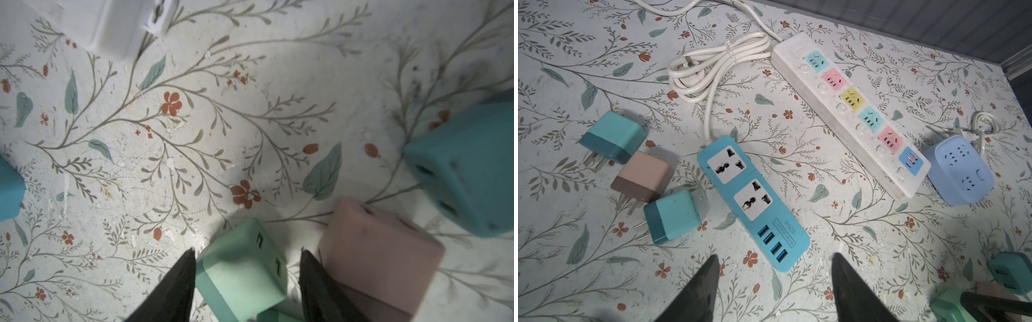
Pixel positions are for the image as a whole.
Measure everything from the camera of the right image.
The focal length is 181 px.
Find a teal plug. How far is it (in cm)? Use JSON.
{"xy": [612, 140], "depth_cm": 19.8}
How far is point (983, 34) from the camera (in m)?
0.460
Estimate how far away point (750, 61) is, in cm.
31.2
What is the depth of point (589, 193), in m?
0.200
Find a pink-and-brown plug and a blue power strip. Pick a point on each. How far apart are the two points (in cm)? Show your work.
Pink-and-brown plug: at (643, 178), depth ~ 19.3 cm
Blue power strip: at (751, 195), depth ~ 20.9 cm
Gap in the image plane ~ 11.5 cm
Depth gap = 20.9 - 19.3 = 1.6 cm
Distance = sqrt(gap in the image plane**2 + depth gap**2) = sqrt(11.5**2 + 1.6**2) = 11.6 cm
